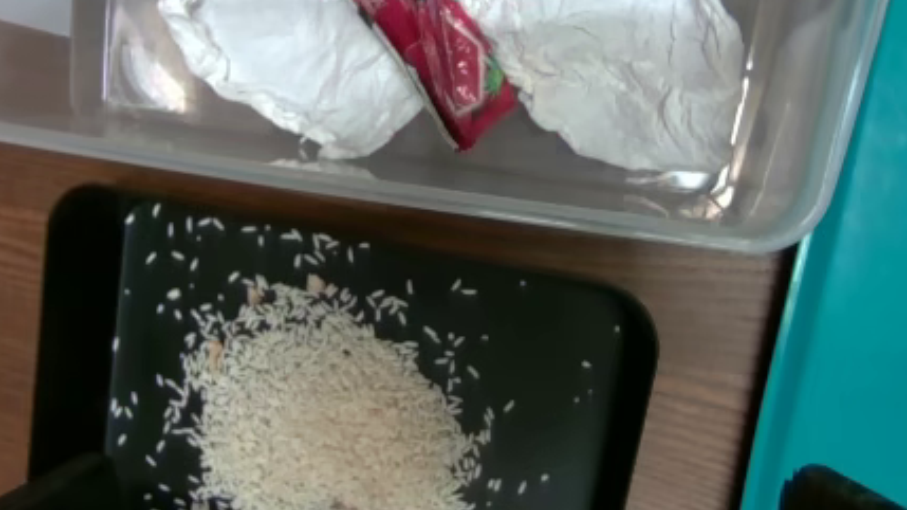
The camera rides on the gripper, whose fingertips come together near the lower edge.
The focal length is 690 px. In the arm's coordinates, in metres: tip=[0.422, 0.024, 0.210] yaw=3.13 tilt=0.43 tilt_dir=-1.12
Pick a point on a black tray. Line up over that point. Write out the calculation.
Black tray: pixel (554, 322)
Where the gripper would land: (549, 290)
Error right in the image: about 0.003 m
Error up in the image: about -0.014 m
Image right, in the arm's axes = (cos(yaw), sin(yaw)) = (cos(3.13), sin(3.13)) = (-1.000, 0.012)
Image up, in the arm's axes = (-sin(yaw), cos(yaw)) = (-0.012, -1.000)
Move = error right * image right + error up * image up = 0.003 * (-1.000, 0.012) + (-0.014) * (-0.012, -1.000) = (-0.003, 0.014) m
Target = tip + move = (0.422, 0.024) + (-0.003, 0.014) = (0.419, 0.038) m
Distance to move = sqrt((-0.003)^2 + 0.014^2) = 0.014 m
Lined up before moving (within 0.02 m)? 0.014 < 0.02, so yes
